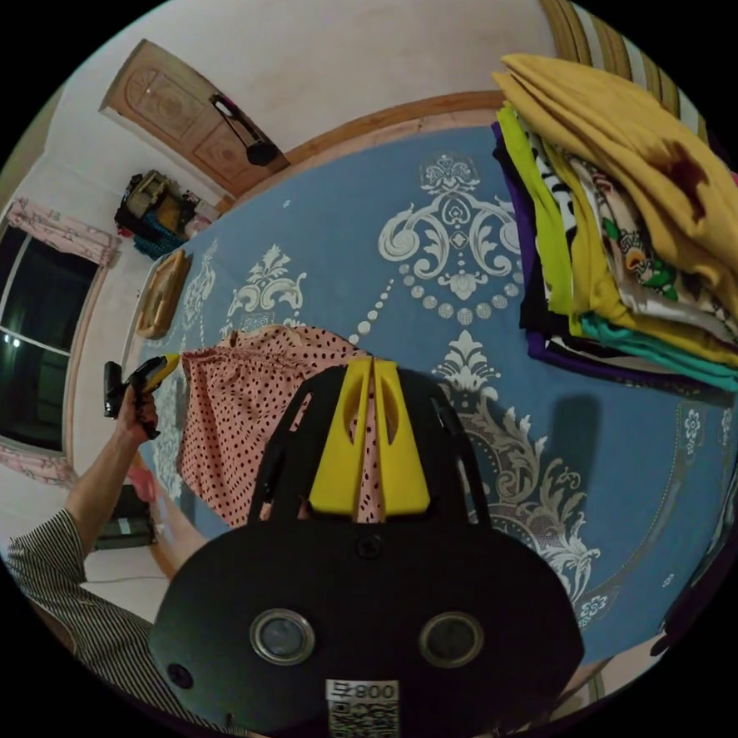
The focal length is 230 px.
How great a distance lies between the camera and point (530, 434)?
0.23 metres

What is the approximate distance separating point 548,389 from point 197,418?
0.68 metres

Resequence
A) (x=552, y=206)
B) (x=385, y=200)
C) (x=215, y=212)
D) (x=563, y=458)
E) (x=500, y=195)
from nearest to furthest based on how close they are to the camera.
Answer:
(x=552, y=206) < (x=563, y=458) < (x=500, y=195) < (x=385, y=200) < (x=215, y=212)

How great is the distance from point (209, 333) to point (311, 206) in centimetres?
45.4

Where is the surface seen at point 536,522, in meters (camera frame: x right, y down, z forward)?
(0.202, 0.185, 0.201)

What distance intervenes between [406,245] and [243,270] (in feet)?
1.53

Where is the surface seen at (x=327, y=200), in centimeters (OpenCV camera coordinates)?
(-9.9, -39.8, 46.7)

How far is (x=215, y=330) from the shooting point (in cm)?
57.6

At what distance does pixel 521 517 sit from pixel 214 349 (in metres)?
0.66

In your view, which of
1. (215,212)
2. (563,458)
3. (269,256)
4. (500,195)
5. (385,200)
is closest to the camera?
(563,458)

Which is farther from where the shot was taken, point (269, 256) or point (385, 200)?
point (269, 256)

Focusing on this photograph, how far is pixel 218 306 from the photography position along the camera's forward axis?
1.948 feet

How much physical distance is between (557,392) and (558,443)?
62 millimetres

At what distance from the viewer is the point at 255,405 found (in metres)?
0.41

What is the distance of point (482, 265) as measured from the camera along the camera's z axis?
0.968 feet

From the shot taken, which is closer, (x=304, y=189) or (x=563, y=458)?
(x=563, y=458)

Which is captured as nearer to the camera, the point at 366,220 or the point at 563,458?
the point at 563,458

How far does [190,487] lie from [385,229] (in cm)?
73.0

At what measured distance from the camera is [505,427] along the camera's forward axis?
24.4 cm

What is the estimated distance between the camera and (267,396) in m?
0.40

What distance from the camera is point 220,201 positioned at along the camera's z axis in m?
2.25

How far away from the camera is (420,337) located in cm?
31.4

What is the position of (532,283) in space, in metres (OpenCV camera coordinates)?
(0.170, -0.089, 0.199)
